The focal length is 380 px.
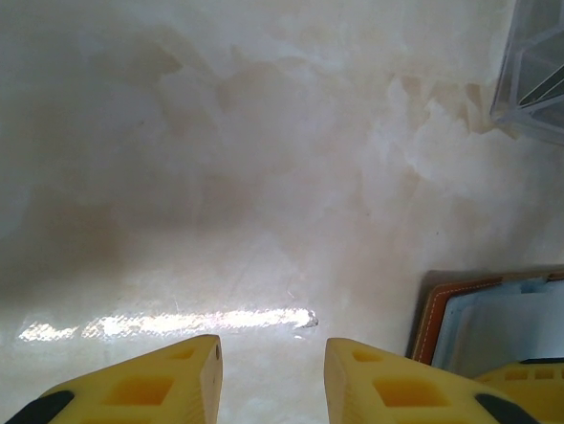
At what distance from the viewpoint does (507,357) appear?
0.682 feet

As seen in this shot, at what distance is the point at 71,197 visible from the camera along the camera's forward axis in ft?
0.338

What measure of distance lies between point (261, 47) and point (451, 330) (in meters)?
0.153

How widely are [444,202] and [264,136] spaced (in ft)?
0.311

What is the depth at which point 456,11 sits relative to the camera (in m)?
0.152

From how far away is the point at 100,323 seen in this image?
0.114 meters

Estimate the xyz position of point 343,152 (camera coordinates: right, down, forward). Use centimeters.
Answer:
(2.3, -2.2, 14.2)

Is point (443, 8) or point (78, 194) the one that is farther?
point (443, 8)

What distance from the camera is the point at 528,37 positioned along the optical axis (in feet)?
0.568

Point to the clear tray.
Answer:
[545,71]

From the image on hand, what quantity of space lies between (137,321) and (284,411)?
77 mm

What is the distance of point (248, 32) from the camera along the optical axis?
11.6 cm

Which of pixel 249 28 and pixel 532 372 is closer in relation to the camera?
pixel 249 28

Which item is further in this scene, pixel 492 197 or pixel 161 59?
pixel 492 197

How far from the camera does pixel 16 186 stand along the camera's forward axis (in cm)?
9.7

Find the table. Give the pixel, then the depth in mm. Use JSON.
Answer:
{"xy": [211, 176], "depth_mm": 120}

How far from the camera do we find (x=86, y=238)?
0.107 meters

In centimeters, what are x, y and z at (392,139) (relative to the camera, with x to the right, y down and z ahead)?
(4.4, -2.9, 15.1)

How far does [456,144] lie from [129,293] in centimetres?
14.6
